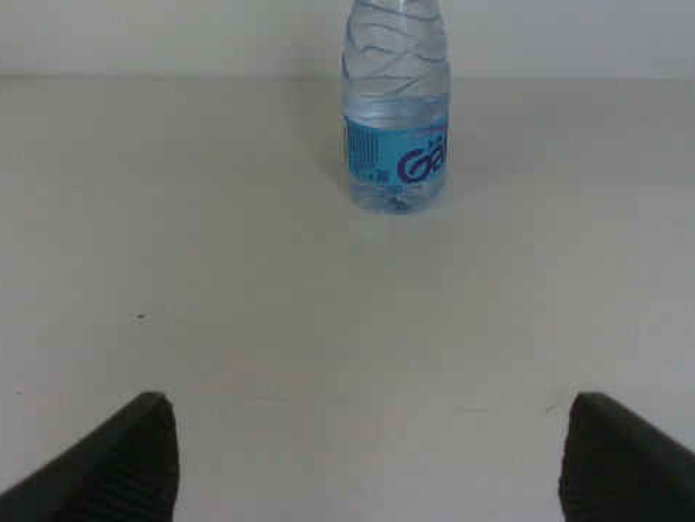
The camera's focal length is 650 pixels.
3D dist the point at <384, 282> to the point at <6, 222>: 10.2 inches
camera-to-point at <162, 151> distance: 20.1 inches
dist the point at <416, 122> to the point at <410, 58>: 1.5 inches
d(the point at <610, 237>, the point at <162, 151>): 13.0 inches
